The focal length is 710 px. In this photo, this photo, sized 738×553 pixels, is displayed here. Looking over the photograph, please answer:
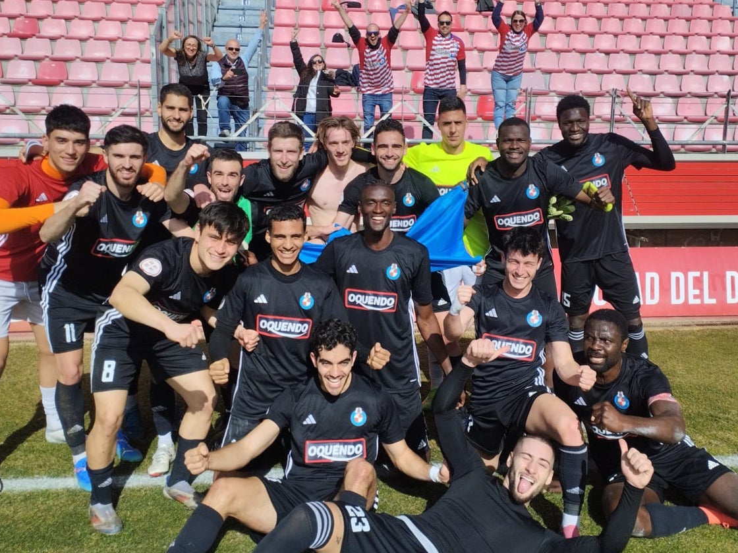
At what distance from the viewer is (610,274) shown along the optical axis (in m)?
6.41

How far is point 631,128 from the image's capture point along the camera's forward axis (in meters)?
12.2

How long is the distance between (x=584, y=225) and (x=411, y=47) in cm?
941

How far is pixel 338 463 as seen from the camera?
4345 millimetres

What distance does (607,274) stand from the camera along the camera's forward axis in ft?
21.0

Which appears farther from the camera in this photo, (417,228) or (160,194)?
(417,228)

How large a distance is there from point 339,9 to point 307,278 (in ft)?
27.2

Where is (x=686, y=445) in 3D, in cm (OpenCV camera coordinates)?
(209, 111, 466)

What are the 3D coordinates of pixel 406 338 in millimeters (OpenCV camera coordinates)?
(268, 444, 5111)

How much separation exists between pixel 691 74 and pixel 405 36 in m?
5.93

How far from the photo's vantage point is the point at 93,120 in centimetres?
1146

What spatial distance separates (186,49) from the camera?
1006cm

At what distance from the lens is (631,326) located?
21.5ft

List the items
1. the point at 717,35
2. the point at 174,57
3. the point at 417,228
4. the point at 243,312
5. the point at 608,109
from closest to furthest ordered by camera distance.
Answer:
1. the point at 243,312
2. the point at 417,228
3. the point at 174,57
4. the point at 608,109
5. the point at 717,35

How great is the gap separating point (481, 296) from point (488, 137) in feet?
24.7

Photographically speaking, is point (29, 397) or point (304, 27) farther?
point (304, 27)

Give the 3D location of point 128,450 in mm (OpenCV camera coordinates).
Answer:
(-1854, 1342, 5475)

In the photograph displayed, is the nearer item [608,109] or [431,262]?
[431,262]

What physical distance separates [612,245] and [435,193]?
5.82 ft

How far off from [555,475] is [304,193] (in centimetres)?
305

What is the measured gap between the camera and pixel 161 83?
10735 millimetres

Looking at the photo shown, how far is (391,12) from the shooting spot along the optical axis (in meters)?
13.8

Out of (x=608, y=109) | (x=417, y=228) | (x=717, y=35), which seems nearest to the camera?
(x=417, y=228)
